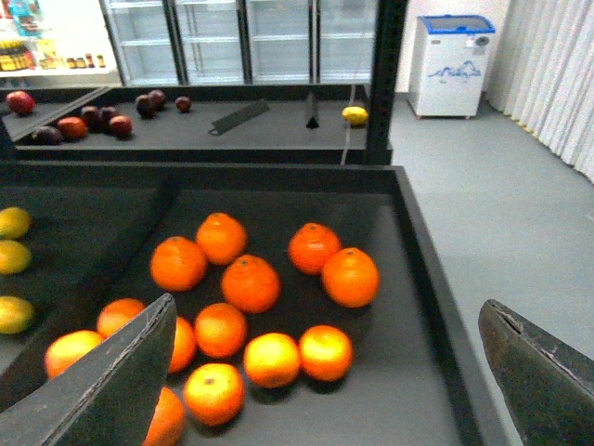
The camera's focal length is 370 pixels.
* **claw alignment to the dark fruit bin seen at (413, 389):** Right 140 millimetres / down 346 millimetres
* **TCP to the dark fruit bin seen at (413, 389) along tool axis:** 229 millimetres
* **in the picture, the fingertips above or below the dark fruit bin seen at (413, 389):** Above
